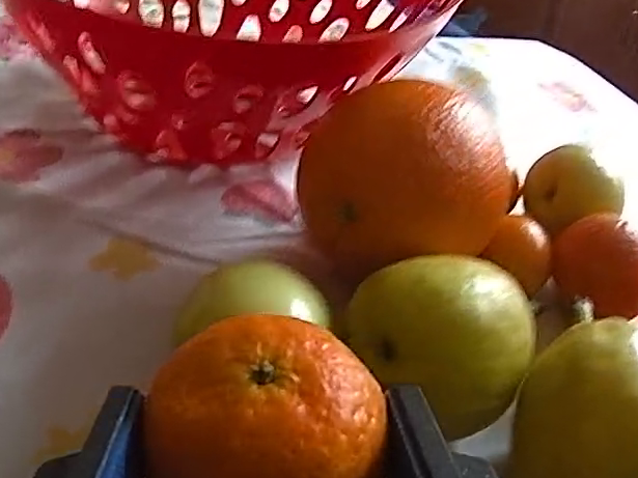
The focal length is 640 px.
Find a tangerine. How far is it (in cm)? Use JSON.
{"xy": [267, 434], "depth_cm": 9.5}
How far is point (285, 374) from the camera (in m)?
0.101
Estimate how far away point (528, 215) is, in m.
0.271
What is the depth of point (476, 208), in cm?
20.8
